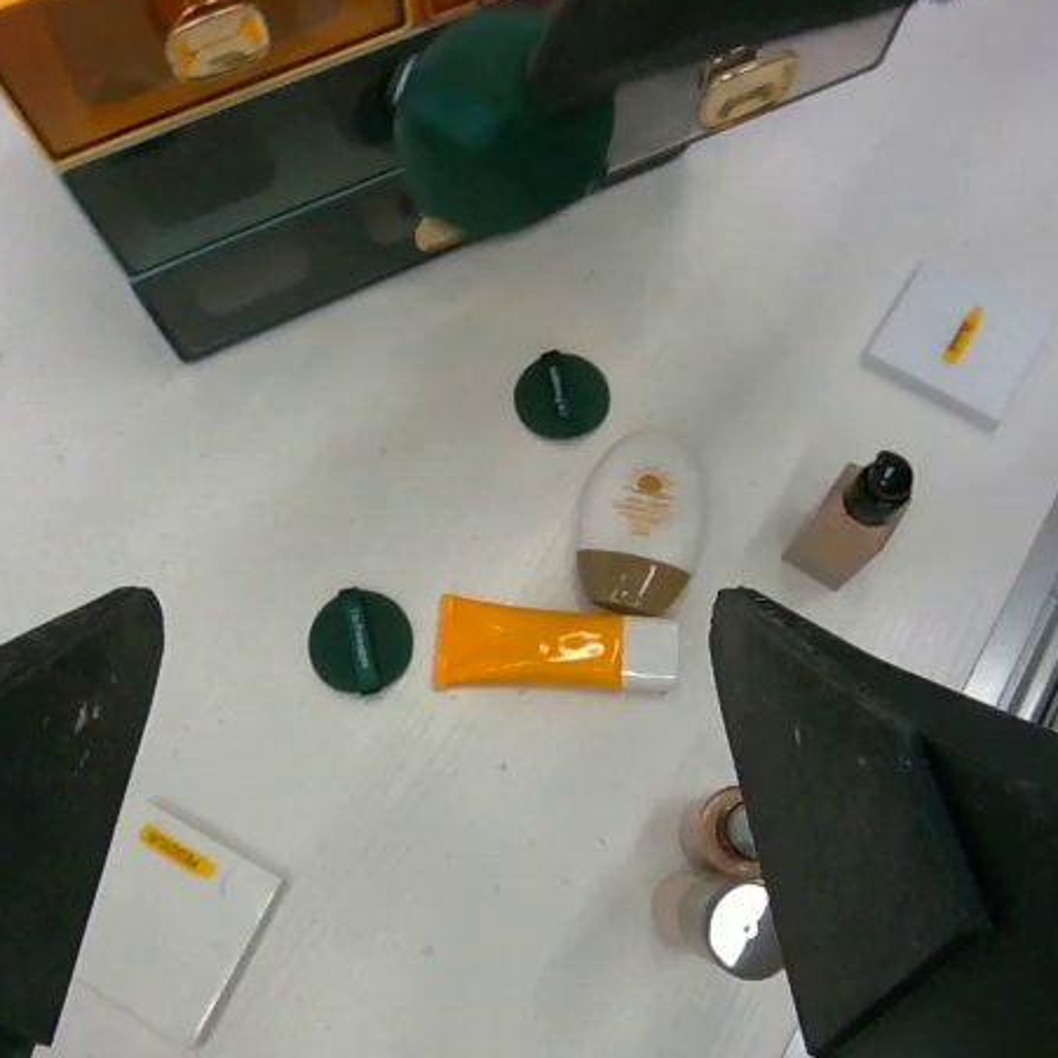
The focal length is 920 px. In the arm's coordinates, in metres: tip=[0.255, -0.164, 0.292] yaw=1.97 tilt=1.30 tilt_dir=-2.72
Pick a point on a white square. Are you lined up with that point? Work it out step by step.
White square: at (970, 371)
Where the gripper would land if it went straight down: (497, 803)
Gap right in the image ≈ 0.255 m
Gap up in the image ≈ 0.215 m
Image right, in the arm's axes = (cos(yaw), sin(yaw)) = (cos(1.97), sin(1.97)) = (-0.389, 0.921)
Image up, in the arm's axes = (-sin(yaw), cos(yaw)) = (-0.921, -0.389)
Move = gap right × image right + gap up × image up = 0.255 × (-0.389, 0.921) + 0.215 × (-0.921, -0.389) = (-0.297, 0.151) m
Target = tip + move = (0.255, -0.164) + (-0.297, 0.151) = (-0.042, -0.013) m
Distance to move = √((-0.297)² + 0.151²) = 0.333 m
Lined up (within 0.02 m)? 0.333 ≥ 0.02, so no
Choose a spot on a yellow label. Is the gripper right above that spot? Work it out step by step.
Yellow label: at (151, 836)
Where the gripper would land if it went straight down: (497, 803)
Gap right in the image ≈ -0.157 m
Gap up in the image ≈ -0.015 m
Image right, in the arm's axes = (cos(yaw), sin(yaw)) = (cos(1.97), sin(1.97)) = (-0.389, 0.921)
Image up, in the arm's axes = (-sin(yaw), cos(yaw)) = (-0.921, -0.389)
Move = gap right × image right + gap up × image up = -0.157 × (-0.389, 0.921) + (-0.015) × (-0.921, -0.389) = (0.075, -0.139) m
Target = tip + move = (0.255, -0.164) + (0.075, -0.139) = (0.330, -0.303) m
Distance to move = √(0.075² + (-0.139)²) = 0.158 m
Lined up (within 0.02 m)? 0.158 ≥ 0.02, so no
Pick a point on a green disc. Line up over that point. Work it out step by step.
Green disc: at (360, 641)
Where the gripper would land if it went straight down: (497, 803)
Gap right in the image ≈ -0.065 m
Gap up in the image ≈ 0.074 m
Image right, in the arm's axes = (cos(yaw), sin(yaw)) = (cos(1.97), sin(1.97)) = (-0.389, 0.921)
Image up, in the arm's axes = (-sin(yaw), cos(yaw)) = (-0.921, -0.389)
Move = gap right × image right + gap up × image up = -0.065 × (-0.389, 0.921) + 0.074 × (-0.921, -0.389) = (-0.043, -0.089) m
Target = tip + move = (0.255, -0.164) + (-0.043, -0.089) = (0.212, -0.253) m
Distance to move = √((-0.043)² + (-0.089)²) = 0.099 m
Lined up before moving (within 0.02 m)? 0.099 ≥ 0.02, so no
